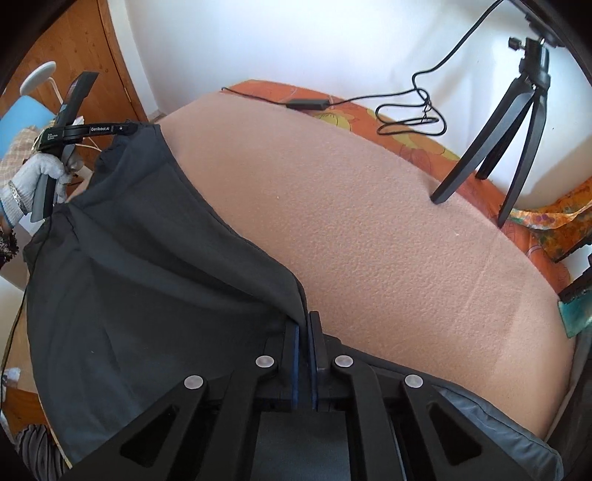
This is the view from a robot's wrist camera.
(1) Which one is more in the foreground, point (478,356) or point (166,103)?
Solution: point (478,356)
(2) Along the optical axis, what's the offset from point (268,270) to point (409,205), in meters? Digits only.
Solution: 0.05
(3) How far into the scene is point (177,348), counting from the camera, in meters? Digits only.
Solution: 0.13
(4) Range to point (198,302), in meters? Digits only.
Solution: 0.14
(5) 0.16 metres: is point (279,433) farther than that from the camera?
Solution: no
(6) Between point (478,356) and point (279,433), how far is it, in meters? Digits only.
Solution: 0.15
